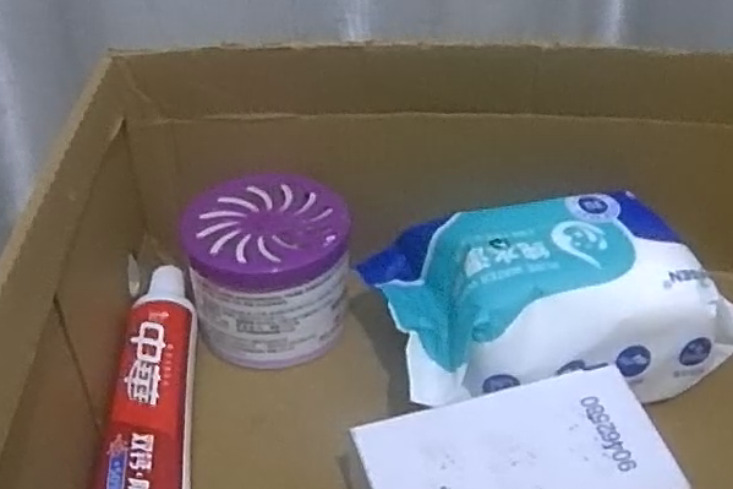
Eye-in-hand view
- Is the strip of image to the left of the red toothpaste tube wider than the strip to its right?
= no
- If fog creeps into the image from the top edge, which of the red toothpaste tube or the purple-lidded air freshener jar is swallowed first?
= the purple-lidded air freshener jar
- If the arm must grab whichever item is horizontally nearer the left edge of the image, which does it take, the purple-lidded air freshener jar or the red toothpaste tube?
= the red toothpaste tube
